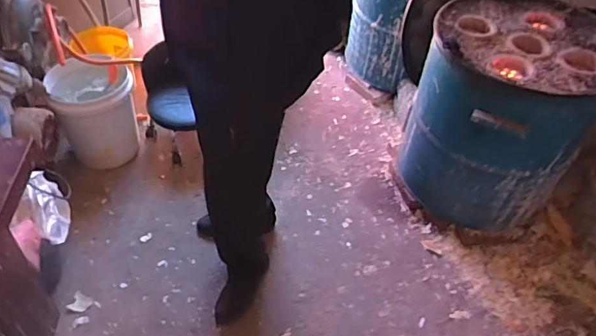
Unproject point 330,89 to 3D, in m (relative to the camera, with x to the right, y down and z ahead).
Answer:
(0.162, -0.394, 2.390)

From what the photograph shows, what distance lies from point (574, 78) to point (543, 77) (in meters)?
0.081

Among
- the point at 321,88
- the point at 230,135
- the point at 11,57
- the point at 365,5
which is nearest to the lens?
the point at 230,135

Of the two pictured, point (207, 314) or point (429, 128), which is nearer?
point (207, 314)

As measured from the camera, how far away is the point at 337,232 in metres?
1.806

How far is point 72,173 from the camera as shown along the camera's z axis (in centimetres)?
190.8

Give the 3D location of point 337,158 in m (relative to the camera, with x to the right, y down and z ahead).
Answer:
(0.170, -0.040, 2.068)

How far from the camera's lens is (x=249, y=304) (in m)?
1.530

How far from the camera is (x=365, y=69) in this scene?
2.380 meters

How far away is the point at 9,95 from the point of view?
1415 mm

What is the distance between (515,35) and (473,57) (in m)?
0.209

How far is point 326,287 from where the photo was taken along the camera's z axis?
5.299 ft

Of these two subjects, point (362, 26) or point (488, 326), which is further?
point (362, 26)

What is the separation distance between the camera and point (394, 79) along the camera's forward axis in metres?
2.254

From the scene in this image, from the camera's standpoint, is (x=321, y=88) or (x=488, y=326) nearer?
(x=488, y=326)

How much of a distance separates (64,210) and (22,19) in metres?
0.625

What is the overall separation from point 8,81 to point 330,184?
1.198 m

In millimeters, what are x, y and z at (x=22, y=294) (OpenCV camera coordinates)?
(-650, 298, 1094)

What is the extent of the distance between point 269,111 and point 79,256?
0.942 metres

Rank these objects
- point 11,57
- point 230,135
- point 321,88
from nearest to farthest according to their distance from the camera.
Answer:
point 230,135
point 11,57
point 321,88

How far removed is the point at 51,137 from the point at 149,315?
65.9 cm

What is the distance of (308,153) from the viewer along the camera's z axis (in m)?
2.054

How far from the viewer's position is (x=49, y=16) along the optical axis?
155.2 cm
